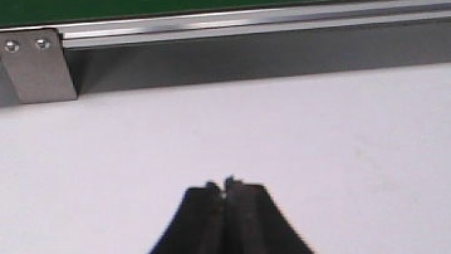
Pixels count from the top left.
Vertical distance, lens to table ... 32 cm.
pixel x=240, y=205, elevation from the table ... 22 cm.
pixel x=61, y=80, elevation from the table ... 2 cm.
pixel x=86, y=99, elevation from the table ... 0 cm.
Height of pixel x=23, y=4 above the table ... 7 cm.
